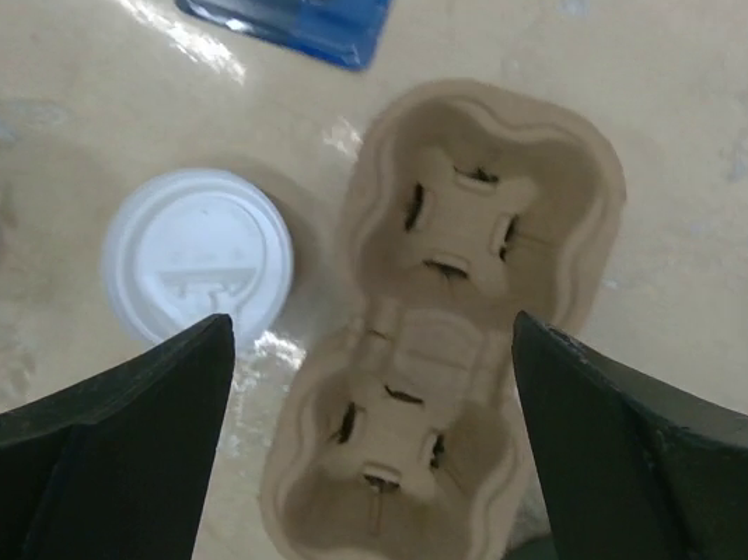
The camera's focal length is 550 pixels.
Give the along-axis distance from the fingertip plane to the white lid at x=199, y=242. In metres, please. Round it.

Approx. 0.10m.

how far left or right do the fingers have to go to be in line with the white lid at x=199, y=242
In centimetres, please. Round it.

Left: 9cm.

